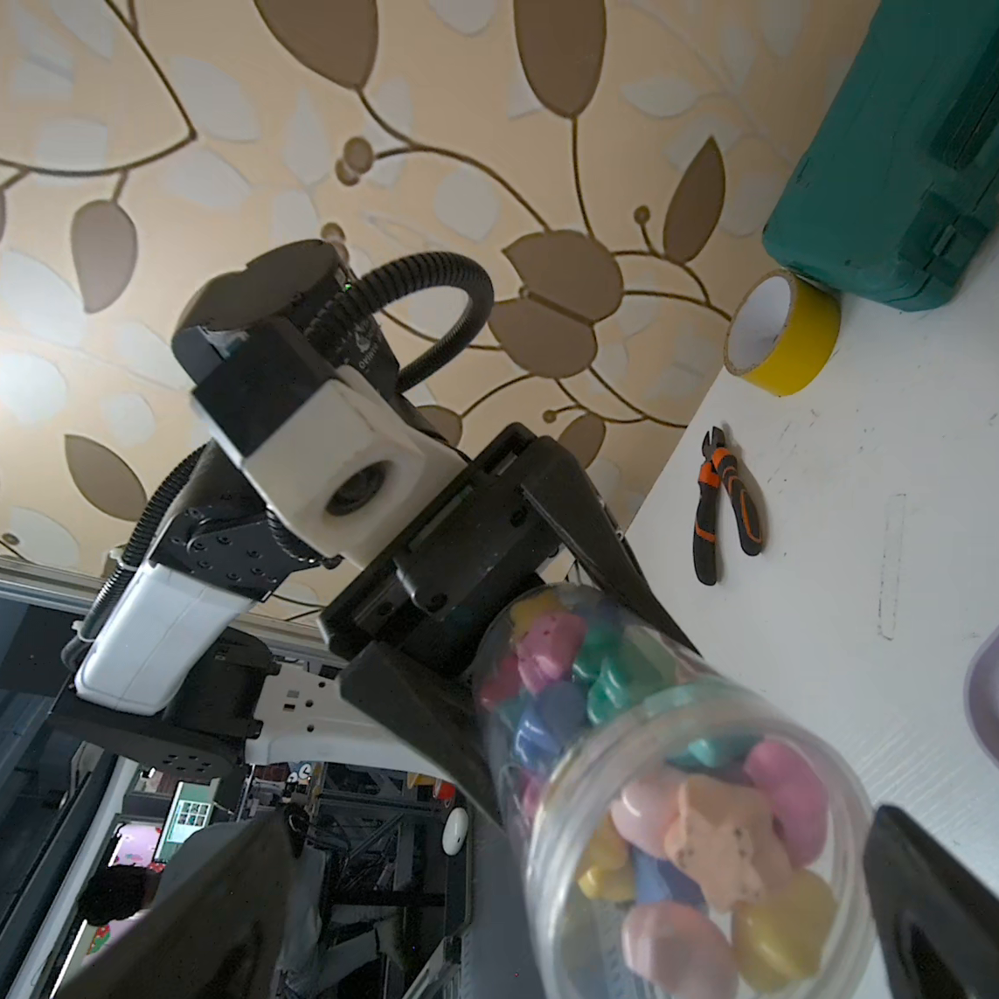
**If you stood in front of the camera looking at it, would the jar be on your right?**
No.

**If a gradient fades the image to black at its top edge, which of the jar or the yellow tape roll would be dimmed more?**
The yellow tape roll.

